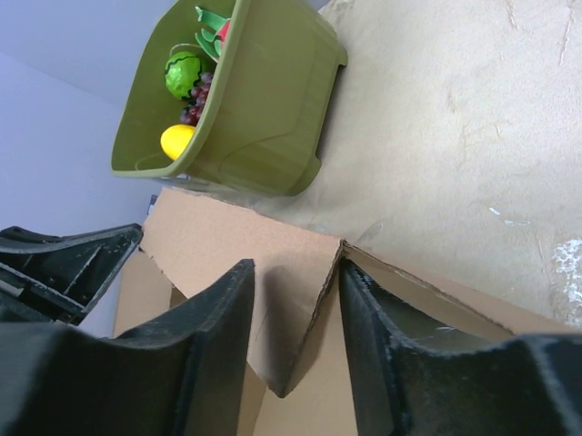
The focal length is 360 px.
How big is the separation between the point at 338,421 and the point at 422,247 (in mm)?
182

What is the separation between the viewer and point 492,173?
0.286m

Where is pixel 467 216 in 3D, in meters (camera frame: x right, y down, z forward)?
(0.139, -0.006, 0.292)

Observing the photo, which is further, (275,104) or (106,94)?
(106,94)

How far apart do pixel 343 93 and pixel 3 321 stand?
0.416 m

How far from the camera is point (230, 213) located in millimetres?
212

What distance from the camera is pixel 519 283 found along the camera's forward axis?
0.252m

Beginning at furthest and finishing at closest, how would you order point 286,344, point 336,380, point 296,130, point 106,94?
point 106,94 → point 296,130 → point 336,380 → point 286,344

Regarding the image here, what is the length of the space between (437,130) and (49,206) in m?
0.701

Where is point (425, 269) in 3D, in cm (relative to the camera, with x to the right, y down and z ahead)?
(11.0, 4.0, 31.0)

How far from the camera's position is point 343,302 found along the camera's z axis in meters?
0.126

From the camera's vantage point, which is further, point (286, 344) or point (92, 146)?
point (92, 146)

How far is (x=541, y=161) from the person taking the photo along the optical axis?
26.1 cm

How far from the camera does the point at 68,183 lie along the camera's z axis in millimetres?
708

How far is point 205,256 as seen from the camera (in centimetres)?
20.9

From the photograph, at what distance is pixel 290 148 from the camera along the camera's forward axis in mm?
402

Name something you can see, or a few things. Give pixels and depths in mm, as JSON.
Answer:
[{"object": "box", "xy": [227, 236], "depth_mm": 201}]

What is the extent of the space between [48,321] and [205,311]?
27.6 centimetres
